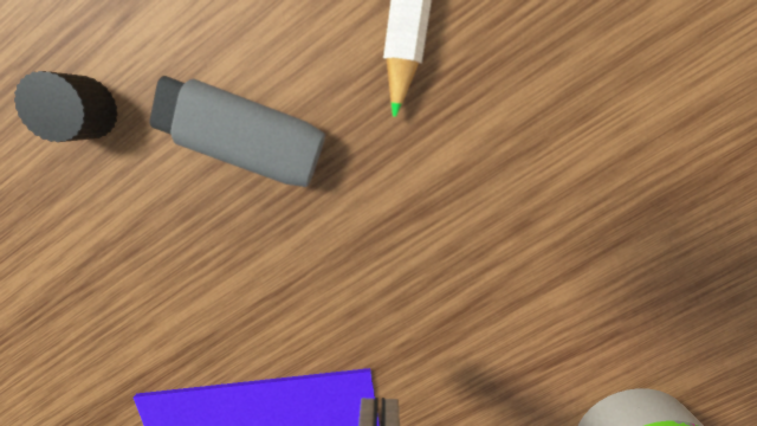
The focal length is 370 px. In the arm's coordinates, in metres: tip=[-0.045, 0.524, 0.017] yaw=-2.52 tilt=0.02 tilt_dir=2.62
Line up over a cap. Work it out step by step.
Cap: at (65, 107)
Where the gripper would land: (380, 329)
Error right in the image ≈ -0.087 m
Error up in the image ≈ 0.076 m
Image right, in the arm's axes = (cos(yaw), sin(yaw)) = (cos(-2.52), sin(-2.52)) = (-0.813, -0.582)
Image up, in the arm's axes = (-sin(yaw), cos(yaw)) = (0.582, -0.813)
Move = error right × image right + error up × image up = -0.087 × (-0.813, -0.582) + 0.076 × (0.582, -0.813) = (0.115, -0.011) m
New position = tip + move = (-0.045, 0.524) + (0.115, -0.011) = (0.070, 0.513) m
Length of the move = √(0.115² + (-0.011)²) = 0.116 m
Already lined up (within 0.02 m)? 0.116 ≥ 0.02, so no
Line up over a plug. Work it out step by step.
Plug: at (237, 130)
Where the gripper would land: (380, 329)
Error right in the image ≈ -0.042 m
Error up in the image ≈ 0.071 m
Image right, in the arm's axes = (cos(yaw), sin(yaw)) = (cos(-2.52), sin(-2.52)) = (-0.813, -0.582)
Image up, in the arm's axes = (-sin(yaw), cos(yaw)) = (0.582, -0.813)
Move = error right × image right + error up × image up = -0.042 × (-0.813, -0.582) + 0.071 × (0.582, -0.813) = (0.075, -0.033) m
New position = tip + move = (-0.045, 0.524) + (0.075, -0.033) = (0.030, 0.491) m
Length of the move = √(0.075² + (-0.033)²) = 0.082 m
Already lined up (within 0.02 m)? 0.082 ≥ 0.02, so no
